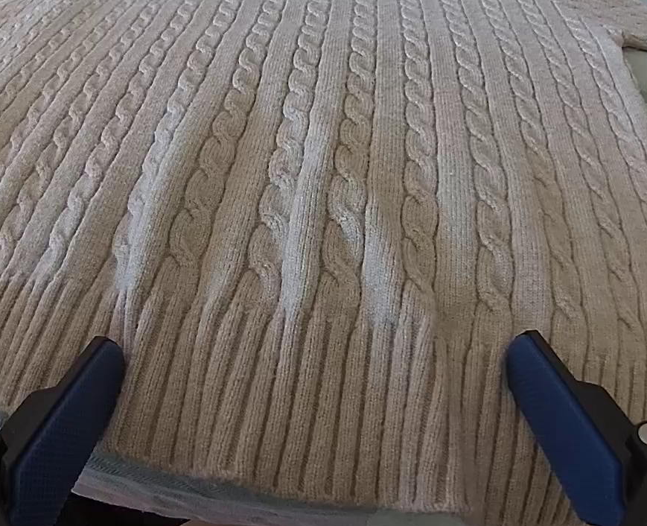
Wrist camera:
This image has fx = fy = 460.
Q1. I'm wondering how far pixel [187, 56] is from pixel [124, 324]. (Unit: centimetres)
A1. 14.8

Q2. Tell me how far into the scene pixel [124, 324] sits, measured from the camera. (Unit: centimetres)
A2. 11.8

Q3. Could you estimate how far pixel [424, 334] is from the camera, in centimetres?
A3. 11.5

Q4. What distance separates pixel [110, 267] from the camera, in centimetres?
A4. 13.0

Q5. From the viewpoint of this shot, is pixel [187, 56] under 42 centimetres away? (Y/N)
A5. Y.

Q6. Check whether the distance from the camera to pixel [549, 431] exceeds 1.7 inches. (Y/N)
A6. Y.

